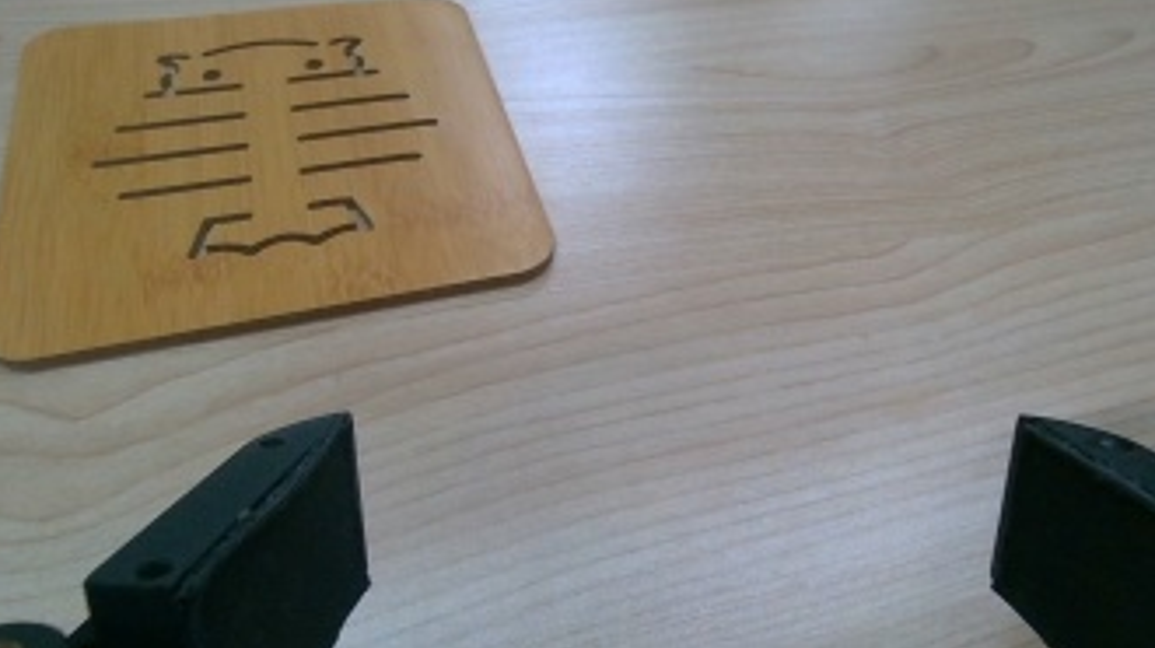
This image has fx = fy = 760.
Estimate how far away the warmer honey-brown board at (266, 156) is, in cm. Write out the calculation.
Physical size: about 14.0 cm
Edges: (0, 203), (507, 115)
Apparent size = sqrt((507 - 0)^2 + (203 - 115)^2) = 515 px
Distance = focal length * physical size / apparent size = 760 * 14.0 / 515 = 20.7 cm
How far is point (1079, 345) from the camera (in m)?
0.208
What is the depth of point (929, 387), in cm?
19.5
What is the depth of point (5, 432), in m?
0.167
